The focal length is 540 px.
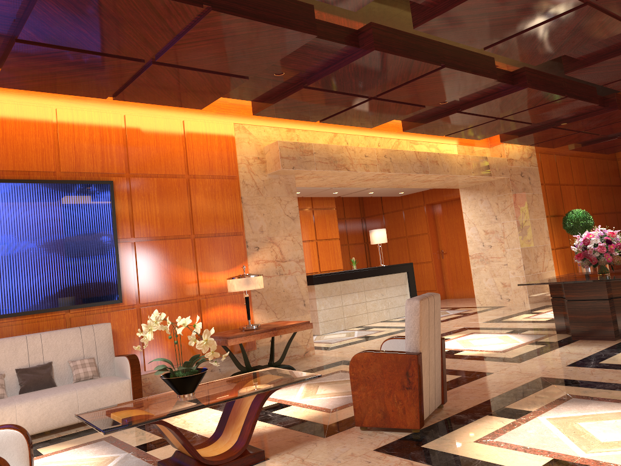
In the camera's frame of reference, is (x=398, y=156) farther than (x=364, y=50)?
Yes

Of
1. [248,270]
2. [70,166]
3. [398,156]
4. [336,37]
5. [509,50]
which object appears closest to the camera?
[336,37]

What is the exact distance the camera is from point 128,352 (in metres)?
6.30

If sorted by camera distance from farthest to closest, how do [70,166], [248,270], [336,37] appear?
[248,270] > [70,166] > [336,37]

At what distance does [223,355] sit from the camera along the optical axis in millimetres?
3567

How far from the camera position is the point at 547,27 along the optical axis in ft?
16.8

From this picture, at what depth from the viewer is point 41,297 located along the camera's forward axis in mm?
5757

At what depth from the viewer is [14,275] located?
5.63 metres

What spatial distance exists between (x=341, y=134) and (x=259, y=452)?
6244 millimetres

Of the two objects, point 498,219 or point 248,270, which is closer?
point 248,270

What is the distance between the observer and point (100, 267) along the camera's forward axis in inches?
244

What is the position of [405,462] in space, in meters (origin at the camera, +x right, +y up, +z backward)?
(0.60, -1.58, -3.38)

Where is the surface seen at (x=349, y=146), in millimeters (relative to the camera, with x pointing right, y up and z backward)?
(633, 1051, -8703)

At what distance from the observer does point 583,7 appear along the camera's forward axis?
15.6 ft

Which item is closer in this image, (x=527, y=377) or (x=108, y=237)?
(x=527, y=377)

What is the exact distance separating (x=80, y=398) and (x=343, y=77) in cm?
421

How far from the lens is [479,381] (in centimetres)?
523

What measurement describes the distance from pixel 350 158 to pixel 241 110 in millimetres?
1939

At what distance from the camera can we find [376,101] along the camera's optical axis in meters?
6.87

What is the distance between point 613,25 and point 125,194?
5621 millimetres

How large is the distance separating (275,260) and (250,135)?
1875 mm

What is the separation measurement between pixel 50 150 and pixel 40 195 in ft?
1.80

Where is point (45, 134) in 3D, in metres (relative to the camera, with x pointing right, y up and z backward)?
(-3.01, 0.87, -6.09)
